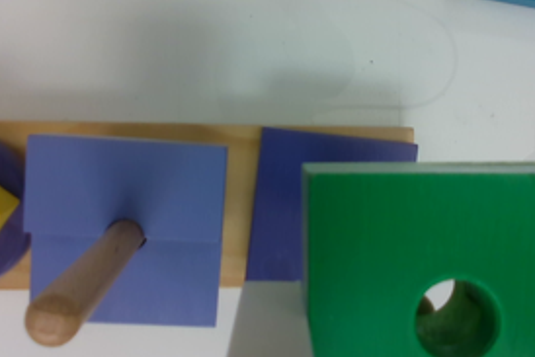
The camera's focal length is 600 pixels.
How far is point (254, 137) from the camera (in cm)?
31.0
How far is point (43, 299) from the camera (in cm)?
14.7
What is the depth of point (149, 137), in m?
0.31
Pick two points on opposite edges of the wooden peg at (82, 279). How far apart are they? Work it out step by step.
True size ≈ 1.3 cm
Endpoints: (71, 268), (101, 298)
Size in pixels = √((101 − 71)² + (298 − 268)²) = 42 px
